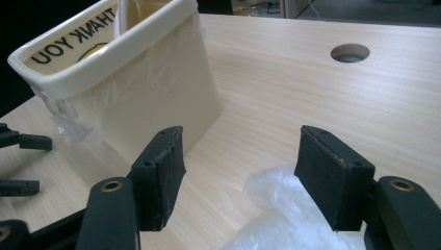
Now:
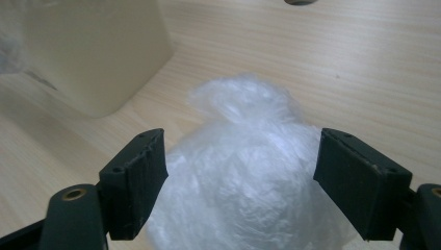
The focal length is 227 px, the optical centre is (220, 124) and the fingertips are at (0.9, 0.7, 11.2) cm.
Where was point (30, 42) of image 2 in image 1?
[105, 125]
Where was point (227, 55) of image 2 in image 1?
[275, 118]
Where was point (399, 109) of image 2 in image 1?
out of view
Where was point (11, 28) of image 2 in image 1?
[94, 119]
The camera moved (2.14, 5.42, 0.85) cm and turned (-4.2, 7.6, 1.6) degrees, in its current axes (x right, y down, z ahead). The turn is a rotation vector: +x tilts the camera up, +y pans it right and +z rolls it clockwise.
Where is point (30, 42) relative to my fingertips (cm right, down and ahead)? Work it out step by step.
In image 1: (105, 125)
Lens distortion: small
Without the rotation = (105, 125) rotated by (4.2, -7.6, -1.6) degrees = (64, 112)
Parallax in y = 112 - 42 = 70 px
Pixels from centre = 112 - 124 = -12 px
Depth = (focal length * move down - pixels from centre * move ahead) / parallax = (227 * 5.42 - (-12) * 0.85) / 70 = (1230.34 - (-10.2)) / 70 = 1240.54 / 70 = 17.7 cm
Right of the camera = (x - centre x) * depth / focal length = (30 - 220) * 17.7 / 227 = -14.8 cm
Down from the camera = (y - centre y) * depth / focal length = (42 - 124) * 17.7 / 227 = -6.4 cm
From the fingertips = (right, down, depth) - fingertips = (-14.8, -6.4, 17.7) - (0.9, 0.7, 11.2) = (-15.7, -7.1, 6.5) cm
Is that point where the fingertips would close? no
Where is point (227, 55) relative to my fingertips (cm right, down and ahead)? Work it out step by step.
In image 1: (275, 118)
Lens distortion: small
Without the rotation = (275, 118) rotated by (4.2, -7.6, -1.6) degrees = (244, 100)
Parallax in y = 100 - 55 = 45 px
Pixels from centre = 100 - 124 = -24 px
Depth = (focal length * move down - pixels from centre * move ahead) / parallax = (227 * 5.42 - (-24) * 0.85) / 45 = (1230.34 - (-20.4)) / 45 = 1250.74 / 45 = 27.8 cm
Right of the camera = (x - centre x) * depth / focal length = (227 - 220) * 27.8 / 227 = 0.9 cm
Down from the camera = (y - centre y) * depth / focal length = (55 - 124) * 27.8 / 227 = -8.5 cm
From the fingertips = (right, down, depth) - fingertips = (0.9, -8.5, 27.8) - (0.9, 0.7, 11.2) = (0.0, -9.2, 16.6) cm
Is that point where the fingertips would close? no
